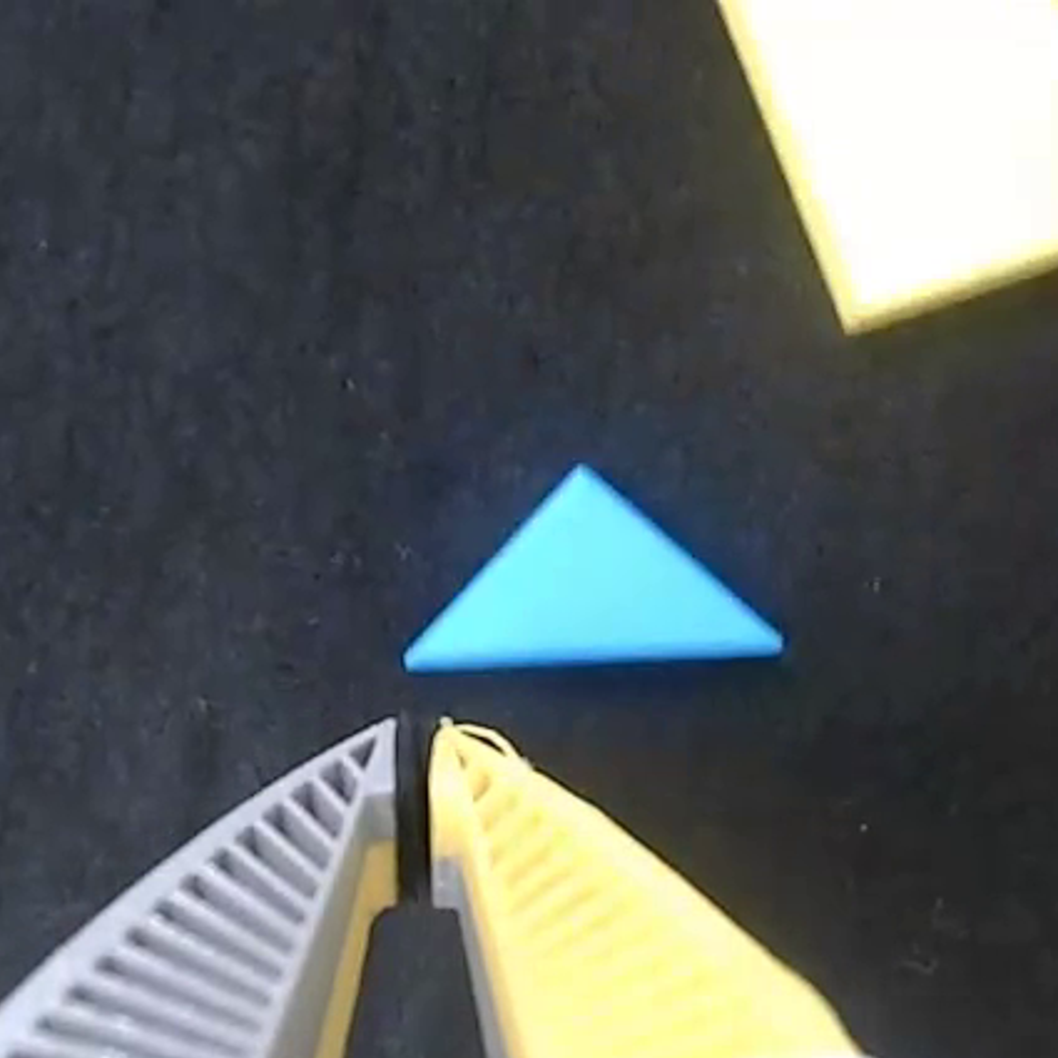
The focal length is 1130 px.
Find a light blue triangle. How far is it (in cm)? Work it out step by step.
Location: (593, 586)
Endpoints: (585, 466), (594, 662)
Span in the image = √((594 − 585)² + (662 − 466)²) = 196 px
True span ≈ 2.5 cm
Distance = focal length × true span / span in the image = 1130 × 2.5 / 196 = 14.4 cm
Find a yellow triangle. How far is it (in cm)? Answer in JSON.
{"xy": [992, 128], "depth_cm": 15.4}
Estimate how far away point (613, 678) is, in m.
0.152
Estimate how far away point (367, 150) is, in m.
0.163
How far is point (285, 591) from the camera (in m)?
0.158
